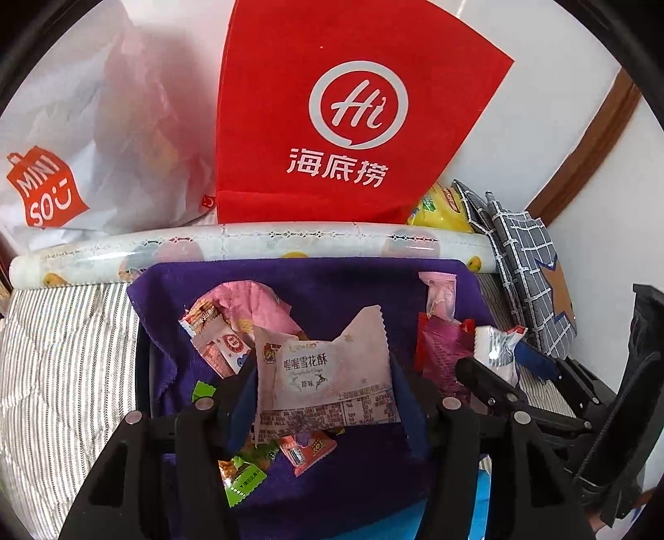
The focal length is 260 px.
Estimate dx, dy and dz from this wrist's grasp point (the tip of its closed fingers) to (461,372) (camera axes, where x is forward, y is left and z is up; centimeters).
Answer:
(0.5, -8.3, -1.6)

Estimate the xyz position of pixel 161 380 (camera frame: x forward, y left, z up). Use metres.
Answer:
(0.143, 0.116, -0.064)

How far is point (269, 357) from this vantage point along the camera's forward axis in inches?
4.05

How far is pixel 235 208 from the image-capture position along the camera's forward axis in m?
0.233

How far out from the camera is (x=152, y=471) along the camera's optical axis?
0.045 m

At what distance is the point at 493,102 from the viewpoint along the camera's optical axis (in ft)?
0.804

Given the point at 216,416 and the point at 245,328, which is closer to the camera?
the point at 216,416

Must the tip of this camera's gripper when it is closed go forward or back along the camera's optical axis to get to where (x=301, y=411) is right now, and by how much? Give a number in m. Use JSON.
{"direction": "back", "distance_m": 0.034}

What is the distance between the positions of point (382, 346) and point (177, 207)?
0.743 ft

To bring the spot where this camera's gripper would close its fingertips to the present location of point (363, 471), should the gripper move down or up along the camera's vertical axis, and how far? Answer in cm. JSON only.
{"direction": "down", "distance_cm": 10.3}

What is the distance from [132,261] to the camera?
162mm

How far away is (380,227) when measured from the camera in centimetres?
25.0

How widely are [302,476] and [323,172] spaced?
0.826ft

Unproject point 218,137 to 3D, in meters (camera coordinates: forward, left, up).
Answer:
(0.168, 0.089, 0.124)

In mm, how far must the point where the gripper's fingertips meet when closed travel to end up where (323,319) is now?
90

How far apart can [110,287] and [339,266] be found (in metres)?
0.224

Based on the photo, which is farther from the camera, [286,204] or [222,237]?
[286,204]

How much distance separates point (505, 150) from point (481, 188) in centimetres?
10.0

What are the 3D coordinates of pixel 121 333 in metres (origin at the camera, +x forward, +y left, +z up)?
(0.164, 0.176, -0.038)

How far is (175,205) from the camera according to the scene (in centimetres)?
20.8

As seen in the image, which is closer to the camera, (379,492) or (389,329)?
(379,492)

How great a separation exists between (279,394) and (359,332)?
0.142ft

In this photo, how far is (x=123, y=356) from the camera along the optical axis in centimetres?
15.5

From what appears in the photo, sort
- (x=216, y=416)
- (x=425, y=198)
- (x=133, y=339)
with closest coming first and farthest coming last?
(x=216, y=416), (x=133, y=339), (x=425, y=198)

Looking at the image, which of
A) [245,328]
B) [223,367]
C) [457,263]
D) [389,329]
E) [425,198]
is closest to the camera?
[223,367]

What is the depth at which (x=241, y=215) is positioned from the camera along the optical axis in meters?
0.241

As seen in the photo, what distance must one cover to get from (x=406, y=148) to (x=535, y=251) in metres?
0.382
